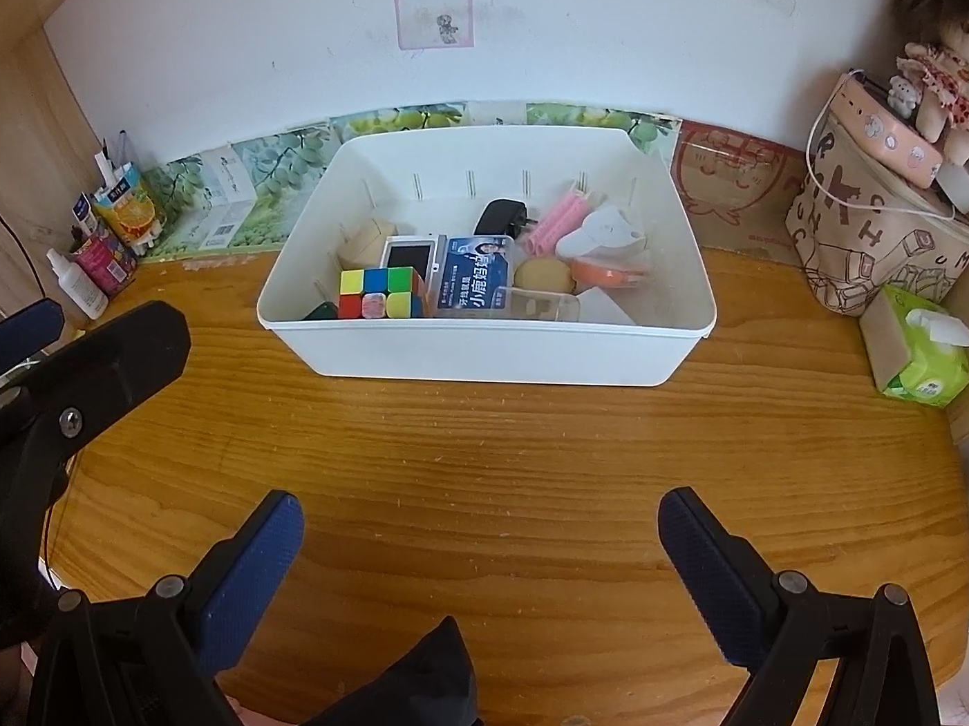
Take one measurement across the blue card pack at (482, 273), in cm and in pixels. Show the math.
True size ~ 5.5 cm
Edge pixels: (442, 268), (510, 277)
Apparent size = sqrt((510 - 442)**2 + (277 - 268)**2) = 69 px
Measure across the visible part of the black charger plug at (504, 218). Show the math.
True size ~ 4.3 cm
Edge pixels: (481, 215), (527, 221)
Apparent size = sqrt((527 - 481)**2 + (221 - 215)**2) = 46 px
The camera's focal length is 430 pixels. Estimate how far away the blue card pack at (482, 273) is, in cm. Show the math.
Distance = focal length * true size / apparent size = 430 * 5.5 / 69 = 34.3 cm
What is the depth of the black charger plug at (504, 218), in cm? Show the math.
Distance = focal length * true size / apparent size = 430 * 4.3 / 46 = 40.2 cm
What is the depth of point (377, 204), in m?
0.440
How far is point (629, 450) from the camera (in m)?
0.287
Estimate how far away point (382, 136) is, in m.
0.375
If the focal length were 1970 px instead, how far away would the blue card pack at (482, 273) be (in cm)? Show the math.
Distance = focal length * true size / apparent size = 1970 * 5.5 / 69 = 157.0 cm
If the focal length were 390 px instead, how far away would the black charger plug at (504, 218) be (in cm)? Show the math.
Distance = focal length * true size / apparent size = 390 * 4.3 / 46 = 36.5 cm
